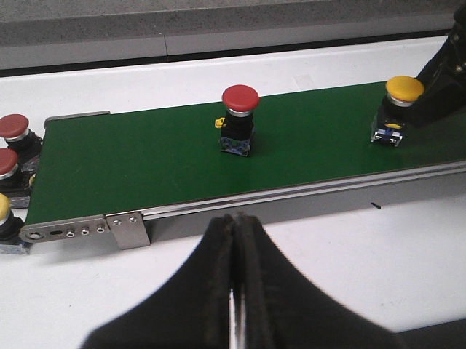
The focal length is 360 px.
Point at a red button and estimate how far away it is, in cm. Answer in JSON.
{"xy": [238, 97], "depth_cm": 34.9}
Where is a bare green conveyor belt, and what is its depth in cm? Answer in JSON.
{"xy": [136, 160], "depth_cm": 39.8}
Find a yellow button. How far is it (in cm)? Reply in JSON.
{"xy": [405, 89], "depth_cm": 36.6}
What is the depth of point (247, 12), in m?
0.587
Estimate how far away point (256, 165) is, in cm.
39.4
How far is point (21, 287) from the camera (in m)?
0.375
